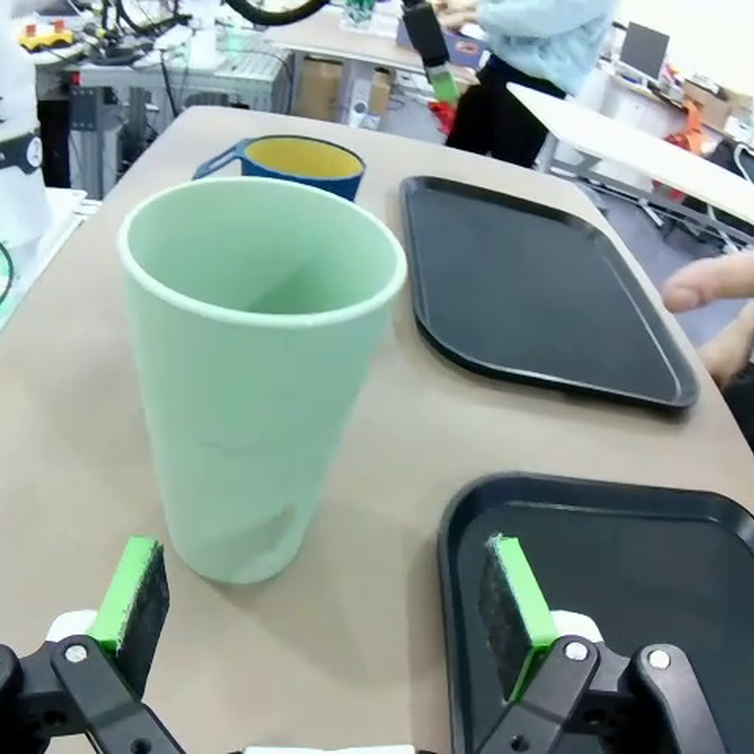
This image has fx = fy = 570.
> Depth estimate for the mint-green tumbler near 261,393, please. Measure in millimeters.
157 mm.
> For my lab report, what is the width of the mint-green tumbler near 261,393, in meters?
0.074 m.
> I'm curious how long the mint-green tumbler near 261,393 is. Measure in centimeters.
14.7 cm.
